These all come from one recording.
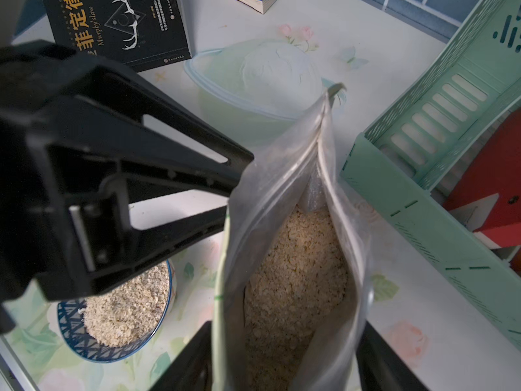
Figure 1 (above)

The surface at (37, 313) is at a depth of 29.8 cm.
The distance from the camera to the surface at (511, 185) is 17.6 cm.
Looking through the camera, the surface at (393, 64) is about 36.0 cm away.
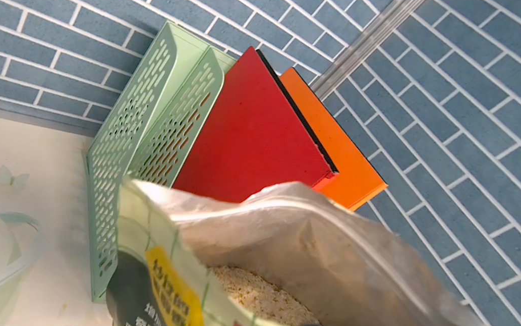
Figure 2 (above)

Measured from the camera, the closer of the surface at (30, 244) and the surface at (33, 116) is the surface at (30, 244).
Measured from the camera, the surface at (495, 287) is 66.8 cm away.
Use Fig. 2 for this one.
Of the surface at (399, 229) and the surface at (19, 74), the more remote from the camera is the surface at (399, 229).
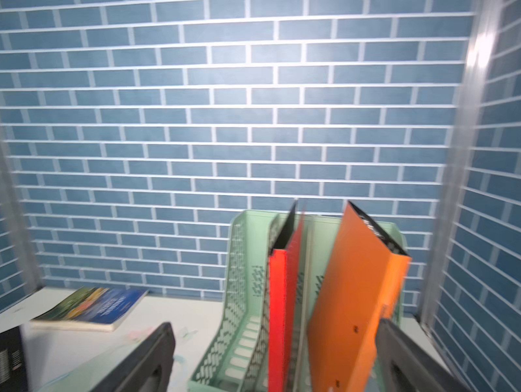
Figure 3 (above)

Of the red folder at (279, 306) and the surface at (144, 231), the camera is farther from the surface at (144, 231).
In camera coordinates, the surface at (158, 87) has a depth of 55.8 cm.
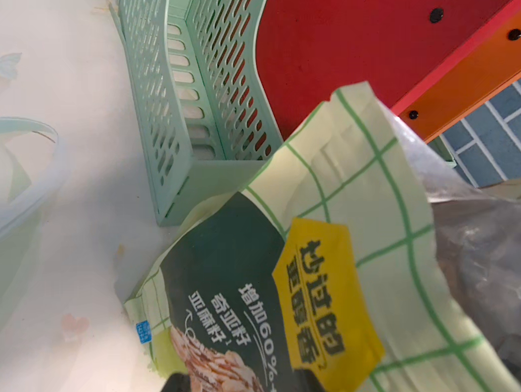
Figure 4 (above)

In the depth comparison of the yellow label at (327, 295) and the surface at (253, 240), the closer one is the yellow label at (327, 295).
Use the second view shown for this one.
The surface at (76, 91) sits 55.2 cm from the camera.
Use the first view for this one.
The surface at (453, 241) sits 19.9 cm from the camera.
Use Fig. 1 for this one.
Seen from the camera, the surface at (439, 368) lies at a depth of 22.5 cm.
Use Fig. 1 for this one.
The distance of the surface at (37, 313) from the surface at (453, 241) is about 49.1 cm.
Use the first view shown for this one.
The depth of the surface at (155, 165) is 7.8 cm.
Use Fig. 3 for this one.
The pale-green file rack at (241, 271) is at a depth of 54.6 cm.
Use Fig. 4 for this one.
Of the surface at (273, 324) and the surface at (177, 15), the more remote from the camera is the surface at (177, 15).
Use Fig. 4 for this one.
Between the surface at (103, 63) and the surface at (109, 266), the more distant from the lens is the surface at (103, 63).
